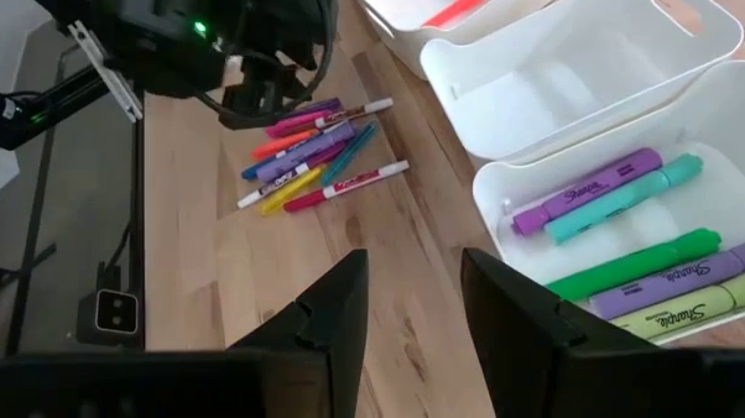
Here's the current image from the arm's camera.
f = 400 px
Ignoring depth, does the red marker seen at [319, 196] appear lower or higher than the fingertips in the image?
In the image, the red marker seen at [319, 196] appears higher than the fingertips.

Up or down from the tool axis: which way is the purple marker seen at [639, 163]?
Move down.

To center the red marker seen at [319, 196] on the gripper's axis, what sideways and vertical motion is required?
You'd move 74mm left and 88mm down.

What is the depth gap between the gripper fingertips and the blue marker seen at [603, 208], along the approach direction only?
About 180mm.

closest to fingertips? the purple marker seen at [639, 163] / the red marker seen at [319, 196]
the purple marker

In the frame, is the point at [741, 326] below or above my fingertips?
In the frame, the point at [741, 326] is below the fingertips.

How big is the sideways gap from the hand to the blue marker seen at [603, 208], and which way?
153mm right, approximately.

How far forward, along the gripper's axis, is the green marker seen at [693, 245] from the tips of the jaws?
Estimated 143mm.

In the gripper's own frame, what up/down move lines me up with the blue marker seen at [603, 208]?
It's 58mm down in the gripper's frame.

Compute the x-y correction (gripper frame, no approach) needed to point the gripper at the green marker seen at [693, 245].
The gripper should go 197mm right and 70mm down.

